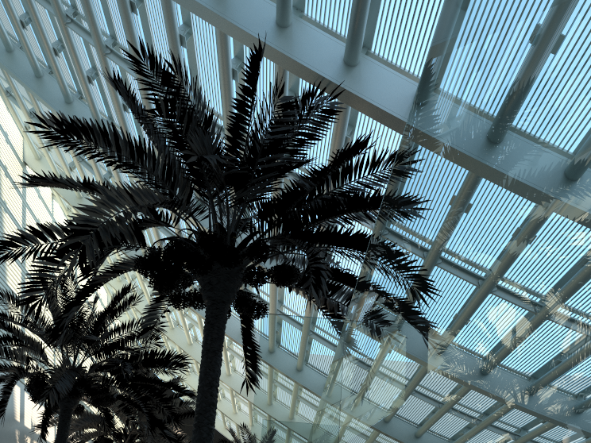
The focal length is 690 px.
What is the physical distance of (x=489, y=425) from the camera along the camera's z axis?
1.14m

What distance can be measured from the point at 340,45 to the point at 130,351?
274 inches

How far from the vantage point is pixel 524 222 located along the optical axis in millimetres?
1120

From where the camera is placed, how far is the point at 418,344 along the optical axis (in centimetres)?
184

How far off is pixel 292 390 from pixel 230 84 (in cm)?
743

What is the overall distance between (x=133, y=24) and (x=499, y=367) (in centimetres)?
1108

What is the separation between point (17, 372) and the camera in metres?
11.6

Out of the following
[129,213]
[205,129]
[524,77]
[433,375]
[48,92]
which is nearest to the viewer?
[524,77]

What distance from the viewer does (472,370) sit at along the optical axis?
129cm

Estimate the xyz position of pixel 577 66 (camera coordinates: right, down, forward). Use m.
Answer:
(0.38, -0.20, 1.00)

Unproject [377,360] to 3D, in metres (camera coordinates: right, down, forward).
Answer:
(0.31, 0.52, 2.57)

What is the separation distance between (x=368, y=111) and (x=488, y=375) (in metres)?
7.64

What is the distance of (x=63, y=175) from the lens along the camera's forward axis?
2210 cm

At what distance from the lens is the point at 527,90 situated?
1211 millimetres

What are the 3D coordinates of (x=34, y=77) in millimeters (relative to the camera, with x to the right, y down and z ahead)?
(-5724, -3068, 16149)

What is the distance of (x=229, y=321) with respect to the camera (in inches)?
787

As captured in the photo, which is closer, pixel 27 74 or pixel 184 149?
pixel 184 149

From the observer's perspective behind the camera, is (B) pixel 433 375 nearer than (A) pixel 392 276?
Yes

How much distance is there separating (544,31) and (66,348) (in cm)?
1242

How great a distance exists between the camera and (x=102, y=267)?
89.6ft

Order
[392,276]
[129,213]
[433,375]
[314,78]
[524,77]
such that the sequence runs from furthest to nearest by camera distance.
[314,78] → [129,213] → [392,276] → [433,375] → [524,77]

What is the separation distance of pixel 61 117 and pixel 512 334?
24.6 feet

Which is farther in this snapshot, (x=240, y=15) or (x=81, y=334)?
(x=81, y=334)
